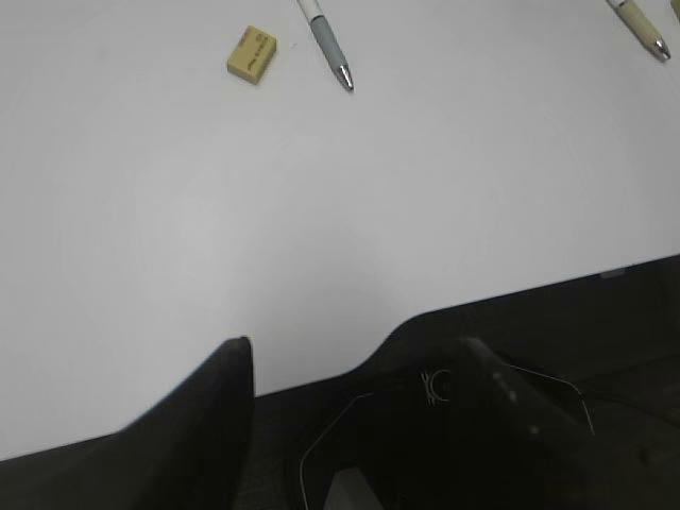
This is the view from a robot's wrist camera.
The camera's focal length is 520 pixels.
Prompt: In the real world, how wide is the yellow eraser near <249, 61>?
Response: 22 millimeters

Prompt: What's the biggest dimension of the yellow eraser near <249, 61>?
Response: 34 millimeters

